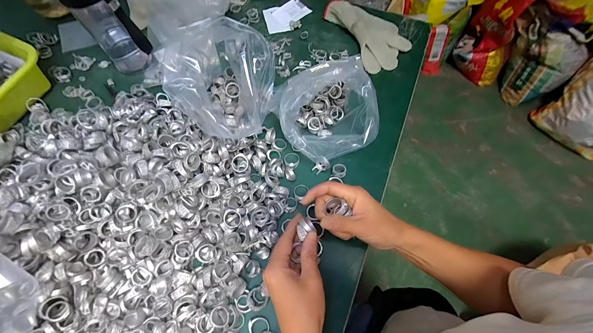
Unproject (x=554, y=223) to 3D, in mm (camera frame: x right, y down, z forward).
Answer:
(1095, 244, 1120)

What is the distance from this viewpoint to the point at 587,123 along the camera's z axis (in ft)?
3.753

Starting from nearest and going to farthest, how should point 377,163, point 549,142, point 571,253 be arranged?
point 377,163 < point 571,253 < point 549,142

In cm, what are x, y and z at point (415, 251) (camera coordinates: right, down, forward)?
(14.7, 10.5, 32.6)

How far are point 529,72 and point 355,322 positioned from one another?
1.561 m

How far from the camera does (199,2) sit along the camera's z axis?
474mm

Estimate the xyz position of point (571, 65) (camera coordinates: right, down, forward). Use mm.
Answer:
(1311, -483, 1259)

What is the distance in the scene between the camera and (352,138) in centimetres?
42.7

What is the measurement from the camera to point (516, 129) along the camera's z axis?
1359 millimetres

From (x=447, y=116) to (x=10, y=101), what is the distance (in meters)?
1.676

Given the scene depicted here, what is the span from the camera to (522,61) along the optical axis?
133.0cm

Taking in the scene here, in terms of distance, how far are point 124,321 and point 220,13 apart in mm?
502

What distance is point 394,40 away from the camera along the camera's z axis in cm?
52.6

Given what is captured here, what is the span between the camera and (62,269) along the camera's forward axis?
31.5 cm

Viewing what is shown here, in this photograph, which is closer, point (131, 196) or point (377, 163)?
point (131, 196)

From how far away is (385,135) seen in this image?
0.453 metres

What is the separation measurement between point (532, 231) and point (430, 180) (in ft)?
1.565

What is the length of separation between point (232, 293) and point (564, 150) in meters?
1.716

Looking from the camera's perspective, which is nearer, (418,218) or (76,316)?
(76,316)

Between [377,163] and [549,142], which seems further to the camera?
[549,142]

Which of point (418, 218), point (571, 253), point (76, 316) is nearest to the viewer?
point (76, 316)

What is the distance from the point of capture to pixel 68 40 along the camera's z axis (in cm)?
53.1

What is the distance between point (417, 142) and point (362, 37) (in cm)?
94.5
